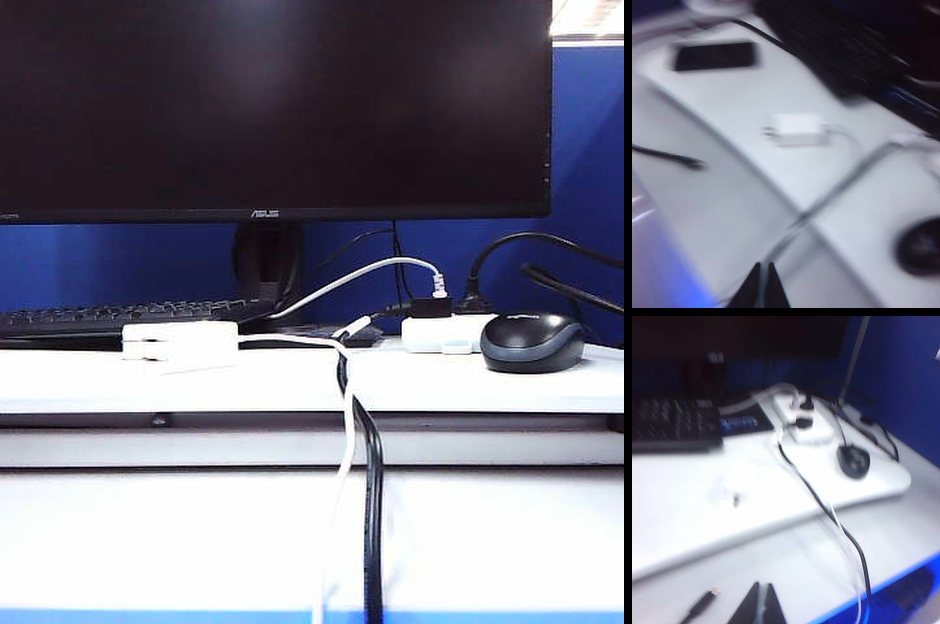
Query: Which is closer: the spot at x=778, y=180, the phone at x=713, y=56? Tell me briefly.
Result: The spot at x=778, y=180 is nearer.
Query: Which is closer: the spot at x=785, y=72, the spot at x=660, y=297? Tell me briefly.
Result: The spot at x=660, y=297 is nearer.
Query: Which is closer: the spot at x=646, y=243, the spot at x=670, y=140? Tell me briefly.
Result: The spot at x=646, y=243 is nearer.
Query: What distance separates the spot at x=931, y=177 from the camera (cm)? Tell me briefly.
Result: 39.7 cm or so.
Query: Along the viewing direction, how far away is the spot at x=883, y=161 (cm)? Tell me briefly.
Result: That's 42.1 cm.
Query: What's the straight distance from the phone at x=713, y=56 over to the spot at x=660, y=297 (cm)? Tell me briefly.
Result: I get 42.4 cm.
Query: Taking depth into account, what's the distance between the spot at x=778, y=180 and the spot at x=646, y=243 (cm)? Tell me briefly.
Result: I get 19.1 cm.
